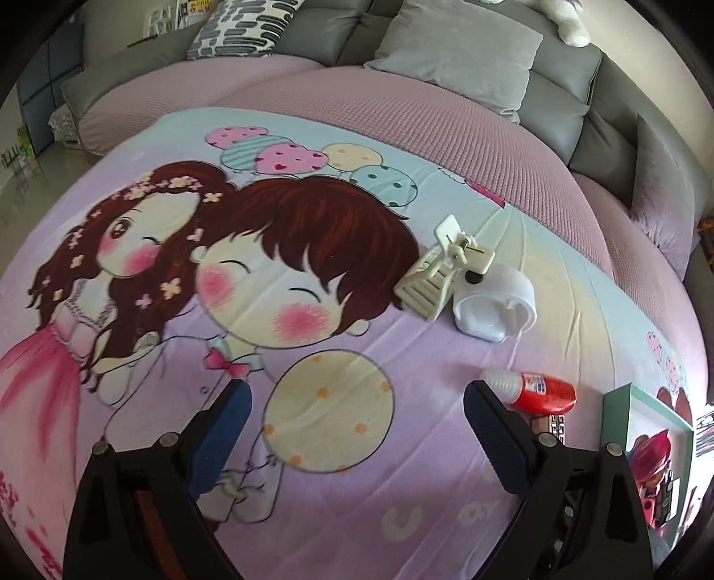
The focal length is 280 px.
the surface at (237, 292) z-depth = 5.7 in
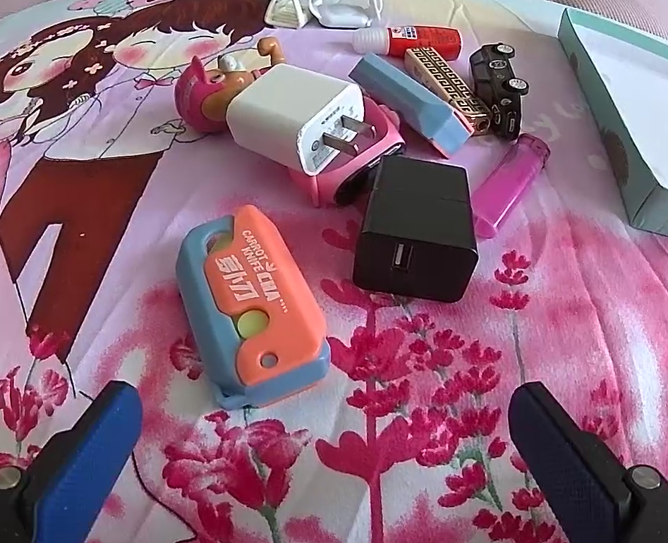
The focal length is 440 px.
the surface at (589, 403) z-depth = 5.2 in
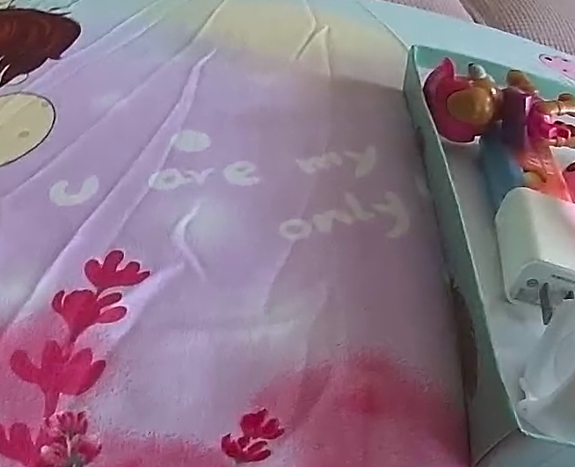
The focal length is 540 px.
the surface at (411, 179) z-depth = 10.0 in
